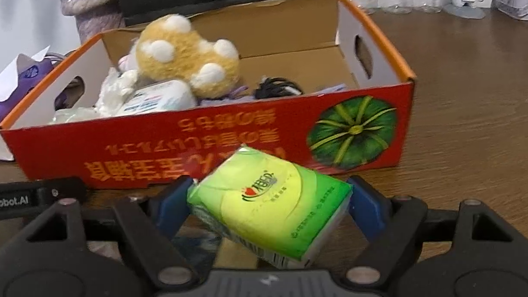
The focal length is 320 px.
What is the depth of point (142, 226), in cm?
7.4
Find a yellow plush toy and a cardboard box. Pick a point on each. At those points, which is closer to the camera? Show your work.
Yellow plush toy: pixel (170, 50), depth ≈ 26.6 cm
Cardboard box: pixel (318, 42), depth ≈ 40.6 cm
Compare the depths: 26.6 < 40.6
Answer: yellow plush toy
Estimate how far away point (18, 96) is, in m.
0.286
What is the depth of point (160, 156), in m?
0.209
